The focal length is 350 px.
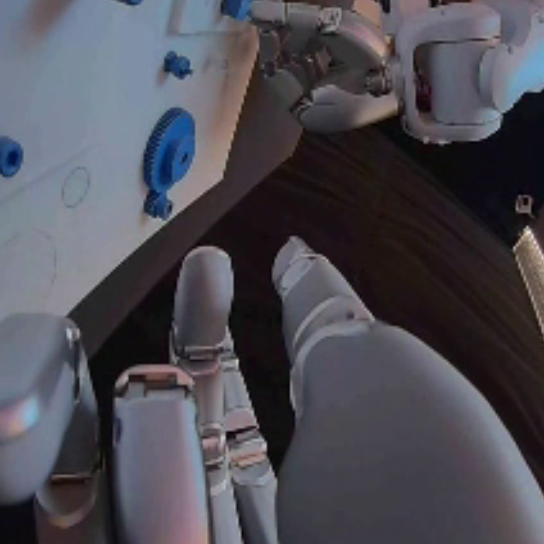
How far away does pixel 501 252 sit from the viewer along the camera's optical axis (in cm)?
253.9

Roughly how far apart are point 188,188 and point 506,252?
310.2 centimetres

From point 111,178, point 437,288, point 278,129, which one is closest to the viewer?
point 111,178

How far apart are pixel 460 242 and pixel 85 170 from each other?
7.591 feet

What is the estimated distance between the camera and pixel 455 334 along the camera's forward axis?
133.8 cm

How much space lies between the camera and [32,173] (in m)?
0.170

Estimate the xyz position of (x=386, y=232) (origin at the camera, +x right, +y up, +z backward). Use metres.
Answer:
(0.538, 0.164, -1.607)

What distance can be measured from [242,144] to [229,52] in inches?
6.80

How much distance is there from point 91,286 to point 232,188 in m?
0.300

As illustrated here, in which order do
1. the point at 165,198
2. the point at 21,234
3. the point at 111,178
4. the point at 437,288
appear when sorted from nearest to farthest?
the point at 21,234
the point at 111,178
the point at 165,198
the point at 437,288

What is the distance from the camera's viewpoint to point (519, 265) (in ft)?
8.527

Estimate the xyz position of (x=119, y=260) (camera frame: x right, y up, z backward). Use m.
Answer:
(-0.141, 0.013, -0.308)

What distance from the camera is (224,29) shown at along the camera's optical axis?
285mm

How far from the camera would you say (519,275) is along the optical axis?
2456 mm

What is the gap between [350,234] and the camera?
1.435 meters

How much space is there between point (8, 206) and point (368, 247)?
1.387m

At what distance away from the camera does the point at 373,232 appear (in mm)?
1542

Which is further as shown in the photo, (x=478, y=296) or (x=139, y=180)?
(x=478, y=296)

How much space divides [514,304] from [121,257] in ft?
7.987

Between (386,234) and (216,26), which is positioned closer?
(216,26)

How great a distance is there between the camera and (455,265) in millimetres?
1798

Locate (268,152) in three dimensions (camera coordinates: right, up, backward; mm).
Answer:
(-8, 175, -630)
